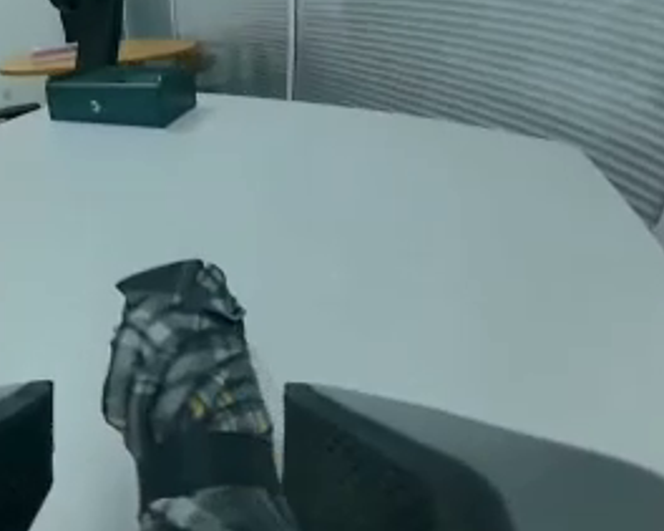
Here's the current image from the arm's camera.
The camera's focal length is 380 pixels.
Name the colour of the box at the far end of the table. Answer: Dark green
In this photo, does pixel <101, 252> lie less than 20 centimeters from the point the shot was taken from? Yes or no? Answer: No
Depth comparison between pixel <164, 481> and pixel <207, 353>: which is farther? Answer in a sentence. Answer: Pixel <207, 353> sits farther back.
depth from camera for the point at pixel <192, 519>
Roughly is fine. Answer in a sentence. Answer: The point at pixel <192, 519> sits about 10 centimeters away.
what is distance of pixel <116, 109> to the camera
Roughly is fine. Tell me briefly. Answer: Somewhere near 48 centimeters.
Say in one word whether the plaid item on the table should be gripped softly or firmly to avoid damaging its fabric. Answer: Softly
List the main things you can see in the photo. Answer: A crumpled plaid fabric item with a dark band, a white table, a dark green box, a round wooden table and blinds are in view.
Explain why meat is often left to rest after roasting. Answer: Resting lets the juices settle back through the meat, so less liquid runs out when it is carved.
